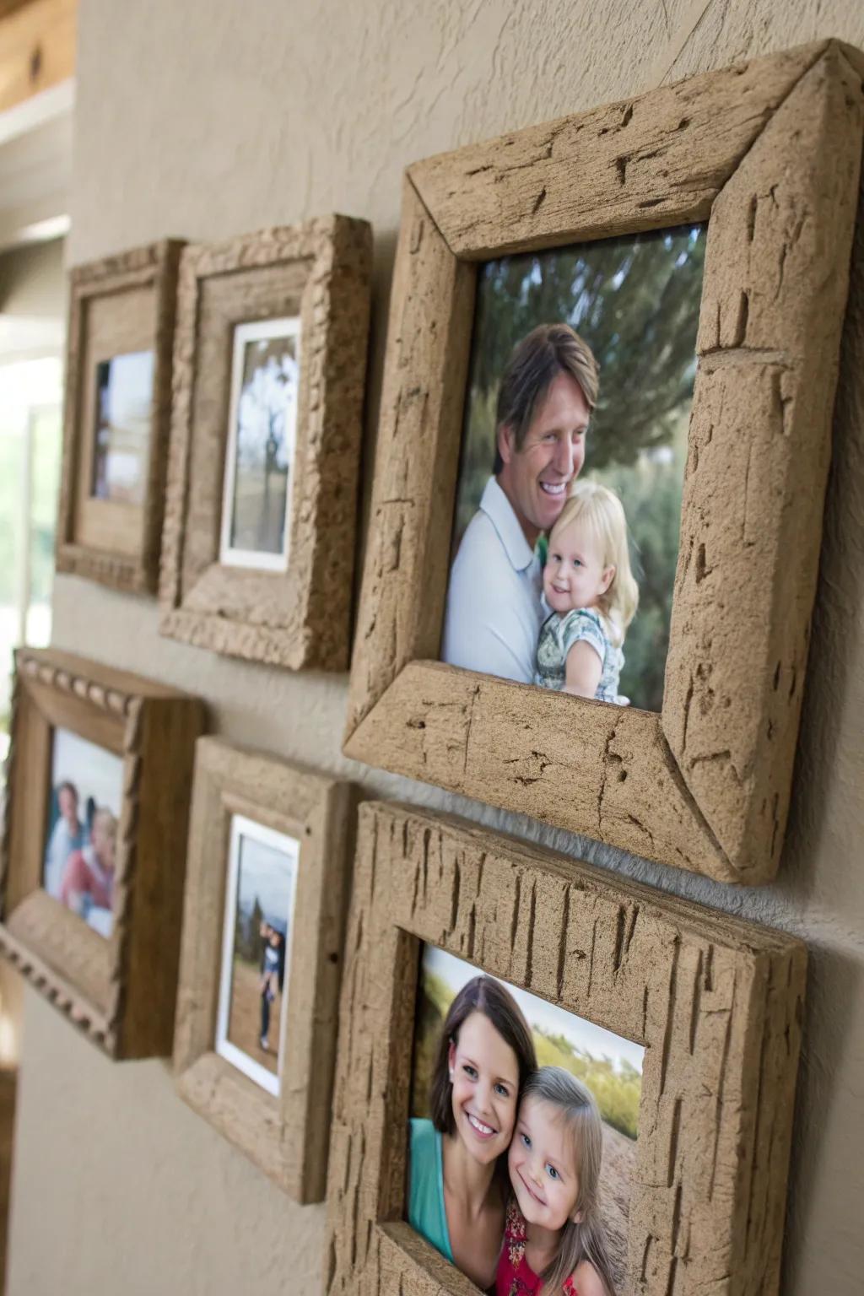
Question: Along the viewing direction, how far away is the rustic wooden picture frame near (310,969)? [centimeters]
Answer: 125.2 cm

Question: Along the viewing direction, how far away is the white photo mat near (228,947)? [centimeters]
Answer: 137.0 cm

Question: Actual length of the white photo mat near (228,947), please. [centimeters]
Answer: 17.6 cm

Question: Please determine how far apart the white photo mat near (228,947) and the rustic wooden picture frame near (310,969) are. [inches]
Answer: 5.4 in

